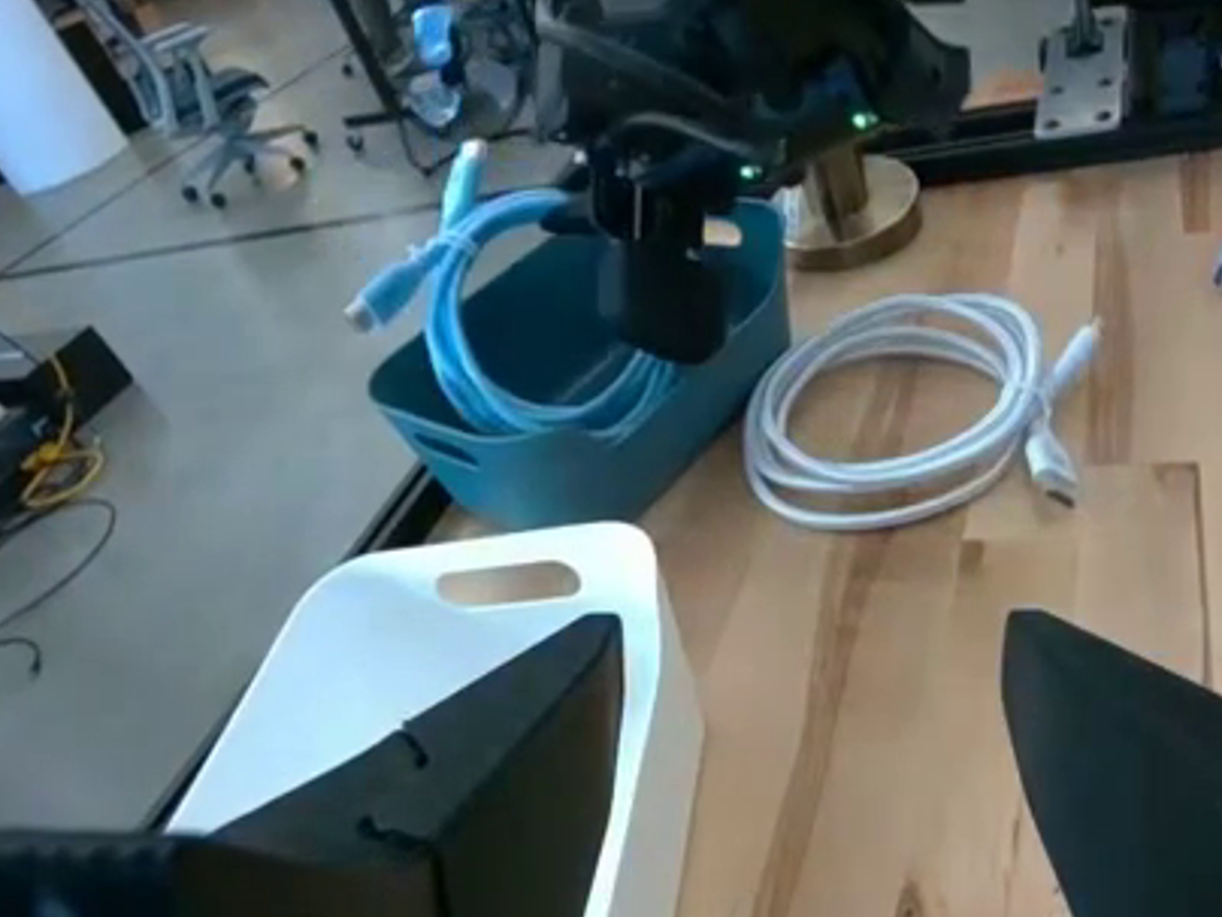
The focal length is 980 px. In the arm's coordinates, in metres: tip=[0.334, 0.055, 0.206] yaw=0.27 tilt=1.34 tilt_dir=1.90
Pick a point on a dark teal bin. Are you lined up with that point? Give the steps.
Dark teal bin: pixel (530, 467)
Where the gripper would land if lowered straight down: below the picture
Gap right in the picture ~ -0.128 m
Gap up in the picture ~ 0.278 m
Picture right, in the arm's axes = (cos(yaw), sin(yaw)) = (cos(0.27), sin(0.27)) = (0.964, 0.267)
Picture up, in the arm's axes = (-sin(yaw), cos(yaw)) = (-0.267, 0.964)
Move = gap right * picture right + gap up * picture up = -0.128 * (0.964, 0.267) + 0.278 * (-0.267, 0.964) = (-0.198, 0.234) m
Target = tip + move = (0.334, 0.055) + (-0.198, 0.234) = (0.136, 0.289) m
Length of the move = sqrt((-0.198)**2 + 0.234**2) = 0.307 m
Lined up (within 0.02 m)? 0.307 >= 0.02, so no
